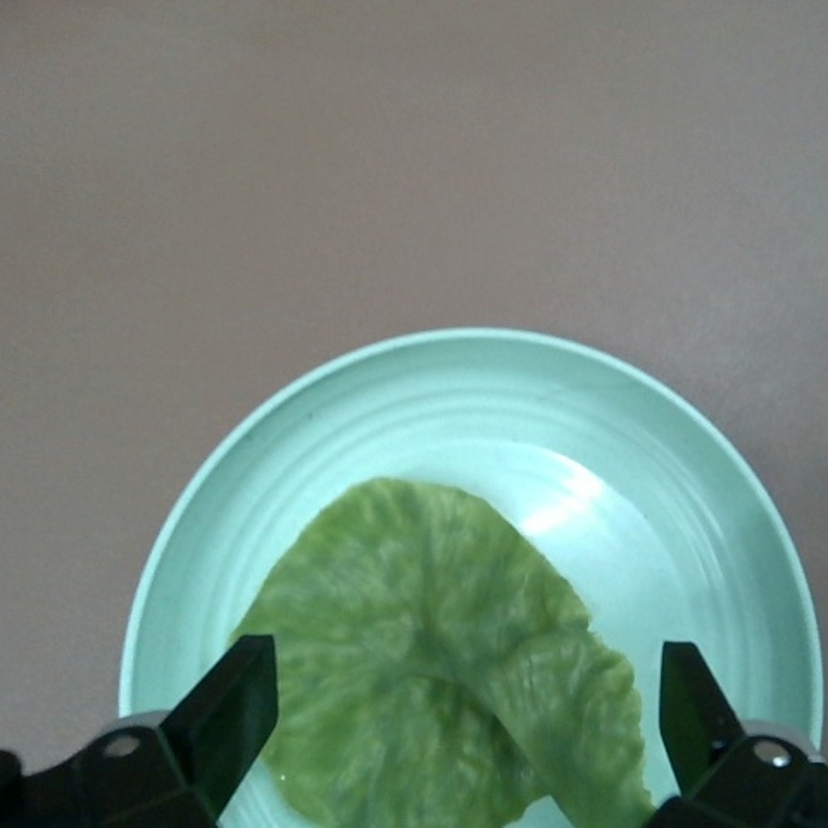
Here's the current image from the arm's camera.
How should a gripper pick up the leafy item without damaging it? Close on it gently with light force, since it is soft and could tear or crush.
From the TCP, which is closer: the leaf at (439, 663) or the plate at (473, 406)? the leaf
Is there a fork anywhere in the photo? No, there is no fork in view.
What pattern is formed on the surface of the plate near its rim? It has concentric circular ridges.
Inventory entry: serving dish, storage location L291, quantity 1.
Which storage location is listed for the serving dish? L291
